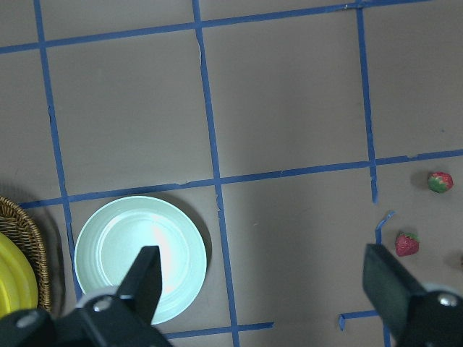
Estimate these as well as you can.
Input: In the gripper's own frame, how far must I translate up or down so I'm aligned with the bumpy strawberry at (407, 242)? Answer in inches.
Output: It's 5.3 inches down in the gripper's frame.
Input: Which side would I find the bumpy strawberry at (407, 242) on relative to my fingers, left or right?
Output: The bumpy strawberry at (407, 242)? right.
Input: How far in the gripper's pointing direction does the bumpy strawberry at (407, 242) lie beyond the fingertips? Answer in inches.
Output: The bumpy strawberry at (407, 242) is 12.8 inches ahead.
